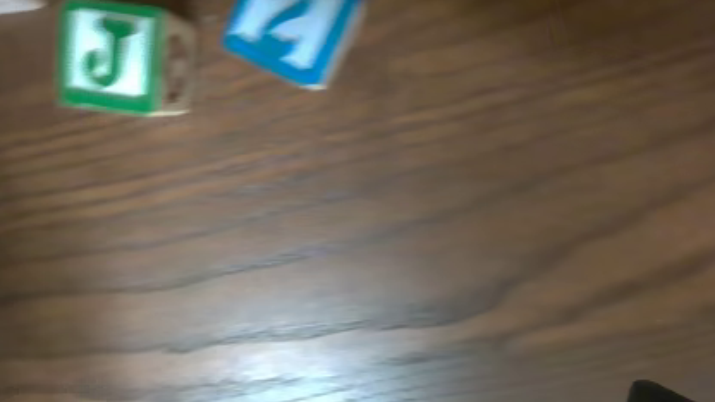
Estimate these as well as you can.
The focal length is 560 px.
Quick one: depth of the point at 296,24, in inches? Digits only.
6.2
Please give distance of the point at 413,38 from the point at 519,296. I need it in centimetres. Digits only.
9.6
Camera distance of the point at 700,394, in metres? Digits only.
0.206
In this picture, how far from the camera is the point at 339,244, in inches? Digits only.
7.8
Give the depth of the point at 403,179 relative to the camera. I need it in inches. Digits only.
7.7
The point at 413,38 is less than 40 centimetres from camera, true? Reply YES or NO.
YES
